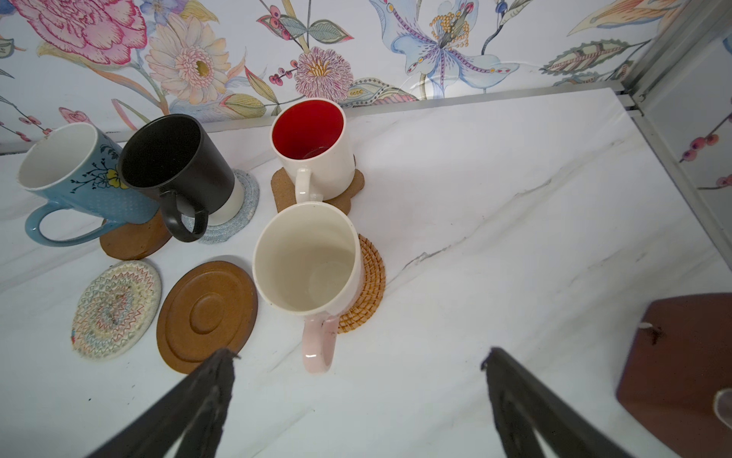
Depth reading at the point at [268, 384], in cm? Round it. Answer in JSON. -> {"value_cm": 25}
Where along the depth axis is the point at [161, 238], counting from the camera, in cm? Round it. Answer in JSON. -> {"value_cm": 33}
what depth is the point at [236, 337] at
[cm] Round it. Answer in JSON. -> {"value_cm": 26}
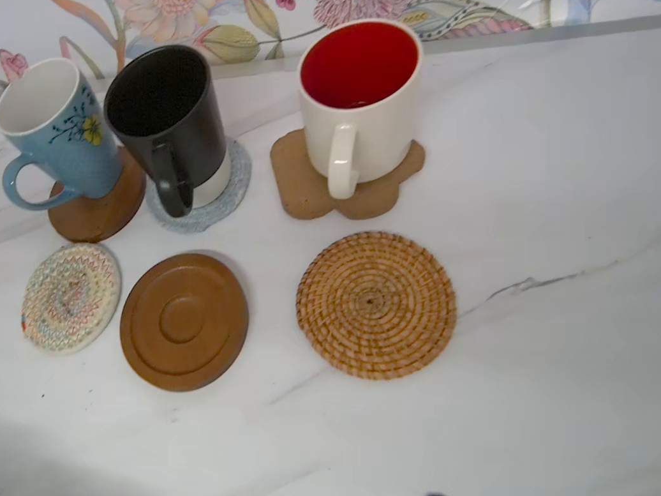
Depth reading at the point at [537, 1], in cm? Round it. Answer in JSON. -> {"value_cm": 47}
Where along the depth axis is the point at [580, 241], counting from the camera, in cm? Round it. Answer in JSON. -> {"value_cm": 35}
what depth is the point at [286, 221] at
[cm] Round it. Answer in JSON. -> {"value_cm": 37}
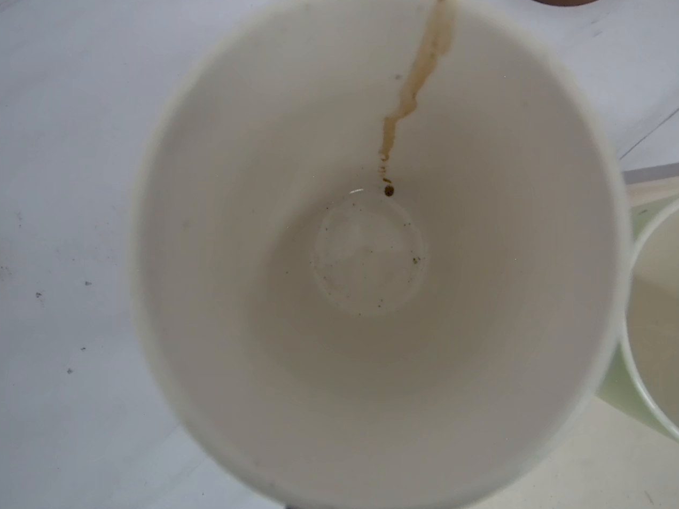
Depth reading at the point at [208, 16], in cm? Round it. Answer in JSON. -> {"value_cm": 24}
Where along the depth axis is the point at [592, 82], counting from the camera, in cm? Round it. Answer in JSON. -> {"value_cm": 21}
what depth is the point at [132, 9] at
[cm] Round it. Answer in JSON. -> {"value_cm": 24}
